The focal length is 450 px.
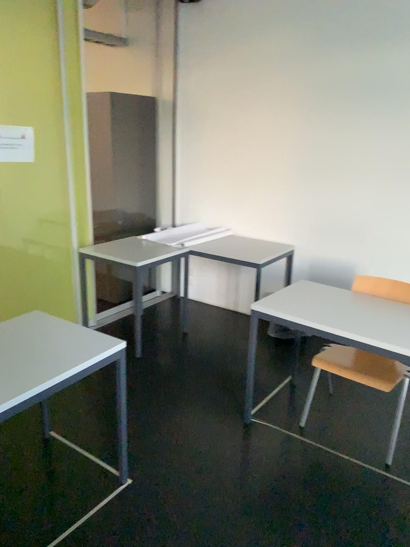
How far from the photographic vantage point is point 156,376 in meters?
3.08

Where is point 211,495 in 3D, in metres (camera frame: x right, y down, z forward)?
(0.03, 1.04, 2.07)

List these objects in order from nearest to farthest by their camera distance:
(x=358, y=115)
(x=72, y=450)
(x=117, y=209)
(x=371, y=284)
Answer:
(x=72, y=450) → (x=371, y=284) → (x=358, y=115) → (x=117, y=209)

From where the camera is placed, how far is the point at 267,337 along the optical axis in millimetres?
3686

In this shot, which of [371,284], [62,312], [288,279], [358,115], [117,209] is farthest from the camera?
[117,209]

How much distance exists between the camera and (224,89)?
3805mm

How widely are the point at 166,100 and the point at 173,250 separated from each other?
1557 millimetres

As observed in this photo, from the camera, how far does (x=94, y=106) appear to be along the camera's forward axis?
378 cm

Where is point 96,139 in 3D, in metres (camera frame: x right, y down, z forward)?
(-0.92, -1.09, 3.87)

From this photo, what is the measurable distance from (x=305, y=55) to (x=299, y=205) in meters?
1.10

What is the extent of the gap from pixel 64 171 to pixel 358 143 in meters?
2.14

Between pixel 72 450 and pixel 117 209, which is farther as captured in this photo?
pixel 117 209

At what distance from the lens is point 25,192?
3090mm

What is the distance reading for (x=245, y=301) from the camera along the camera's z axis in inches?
164

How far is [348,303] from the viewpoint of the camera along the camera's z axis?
2447 mm

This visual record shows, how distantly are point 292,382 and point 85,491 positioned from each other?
1510 mm

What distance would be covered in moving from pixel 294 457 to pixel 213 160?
2586 millimetres

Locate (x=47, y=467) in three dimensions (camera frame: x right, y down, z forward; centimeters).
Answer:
(-76, 97, 221)

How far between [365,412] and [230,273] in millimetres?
1847

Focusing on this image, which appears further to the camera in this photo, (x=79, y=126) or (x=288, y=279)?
(x=288, y=279)

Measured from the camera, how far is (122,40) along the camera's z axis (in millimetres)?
4285

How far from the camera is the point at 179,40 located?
13.0ft
